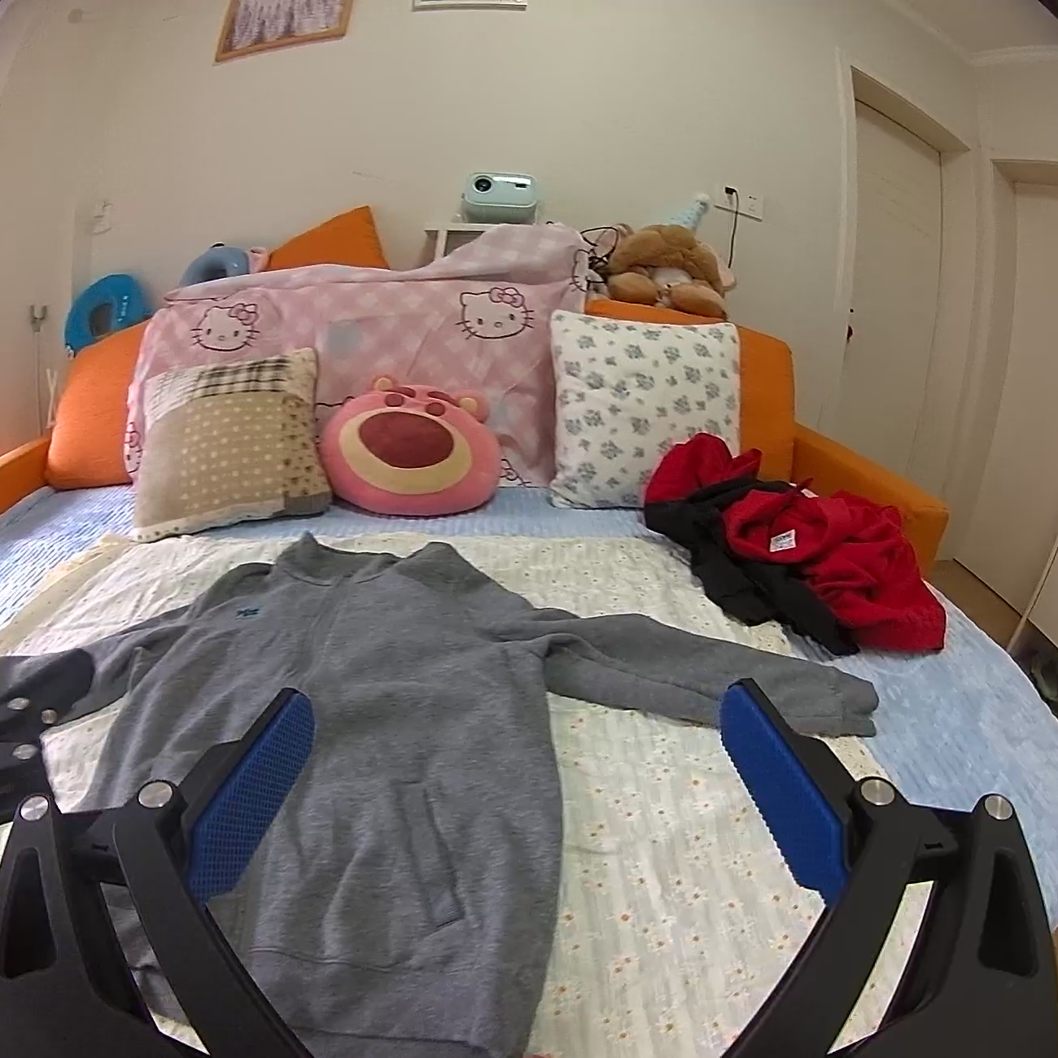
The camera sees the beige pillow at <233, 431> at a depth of 78 cm.
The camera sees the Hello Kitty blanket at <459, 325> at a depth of 99 cm.
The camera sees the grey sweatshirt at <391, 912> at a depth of 26 cm.
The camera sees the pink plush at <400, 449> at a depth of 85 cm.
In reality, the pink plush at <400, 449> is 35 cm wide.
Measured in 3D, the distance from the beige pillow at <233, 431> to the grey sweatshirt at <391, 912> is 80 cm.
